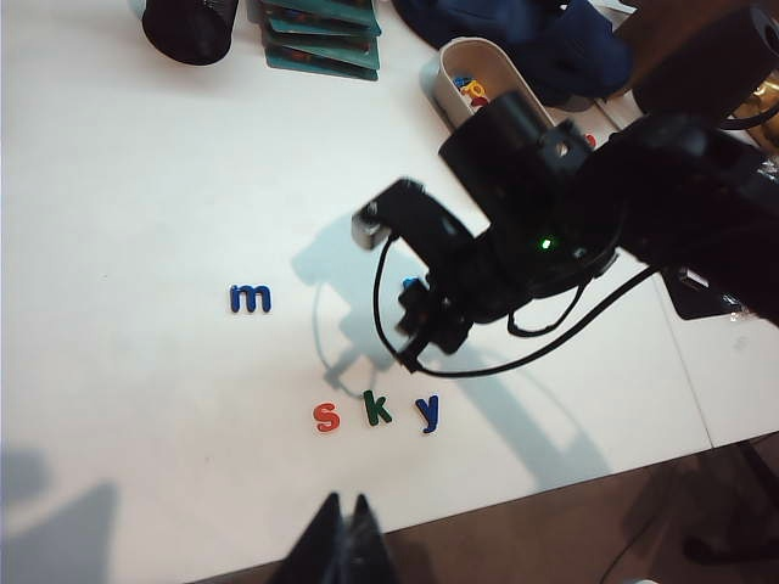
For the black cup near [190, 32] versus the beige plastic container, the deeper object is the beige plastic container.
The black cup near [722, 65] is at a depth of 78.7cm.
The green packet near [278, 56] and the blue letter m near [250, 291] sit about 27.8cm from each other.
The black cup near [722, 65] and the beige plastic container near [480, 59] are 37.1cm apart.
